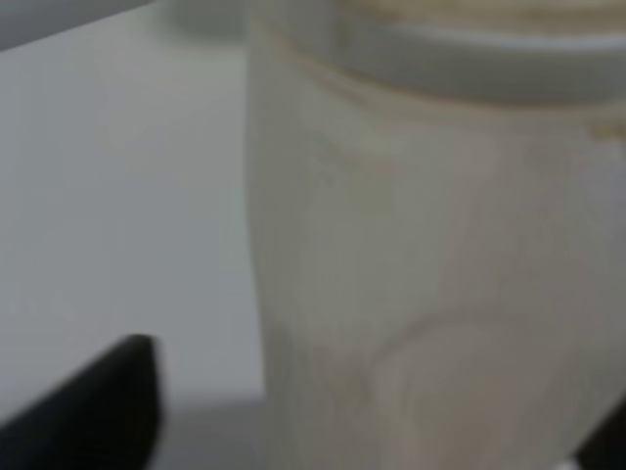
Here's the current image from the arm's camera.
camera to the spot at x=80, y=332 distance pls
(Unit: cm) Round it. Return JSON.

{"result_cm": 14}

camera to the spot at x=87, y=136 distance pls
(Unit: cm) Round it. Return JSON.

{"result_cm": 19}

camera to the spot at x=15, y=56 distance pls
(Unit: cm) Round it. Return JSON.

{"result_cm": 23}

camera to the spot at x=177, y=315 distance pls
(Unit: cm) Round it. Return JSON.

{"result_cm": 14}

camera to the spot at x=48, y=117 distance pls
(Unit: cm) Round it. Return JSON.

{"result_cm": 20}

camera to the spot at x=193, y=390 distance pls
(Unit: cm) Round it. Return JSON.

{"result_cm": 13}

